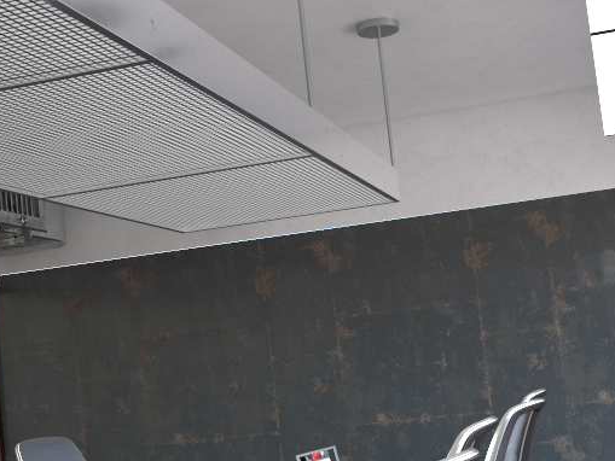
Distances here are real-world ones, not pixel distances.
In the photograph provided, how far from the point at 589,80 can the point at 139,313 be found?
4.25 m

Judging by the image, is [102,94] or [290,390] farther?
[290,390]

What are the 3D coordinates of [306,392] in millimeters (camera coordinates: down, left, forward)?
(1356, 10, 8889)

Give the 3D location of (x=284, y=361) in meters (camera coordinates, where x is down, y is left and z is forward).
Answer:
(1.10, 0.19, 8.97)

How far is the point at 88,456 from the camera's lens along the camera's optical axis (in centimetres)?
942

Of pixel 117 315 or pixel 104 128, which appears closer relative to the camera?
pixel 104 128

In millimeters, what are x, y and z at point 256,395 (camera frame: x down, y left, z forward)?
(1393, 428, 9016)

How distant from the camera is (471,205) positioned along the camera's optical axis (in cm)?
864

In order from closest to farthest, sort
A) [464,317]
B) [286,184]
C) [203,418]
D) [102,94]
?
[102,94]
[286,184]
[464,317]
[203,418]

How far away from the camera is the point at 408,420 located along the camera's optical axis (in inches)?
339

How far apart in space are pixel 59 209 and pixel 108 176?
451 cm

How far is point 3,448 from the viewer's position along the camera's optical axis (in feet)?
31.6

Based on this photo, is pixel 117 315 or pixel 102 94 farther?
pixel 117 315

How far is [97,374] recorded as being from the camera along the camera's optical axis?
9466 mm

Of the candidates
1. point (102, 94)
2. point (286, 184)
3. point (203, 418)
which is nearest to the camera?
point (102, 94)

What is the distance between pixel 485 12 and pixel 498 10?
79 millimetres

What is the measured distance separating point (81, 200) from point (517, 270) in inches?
166

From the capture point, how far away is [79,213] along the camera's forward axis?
967cm

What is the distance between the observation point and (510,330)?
27.7 ft

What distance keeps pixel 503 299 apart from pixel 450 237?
26.4 inches

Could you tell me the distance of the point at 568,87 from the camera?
27.4 ft

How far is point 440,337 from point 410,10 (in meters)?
3.25

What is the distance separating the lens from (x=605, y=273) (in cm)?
827
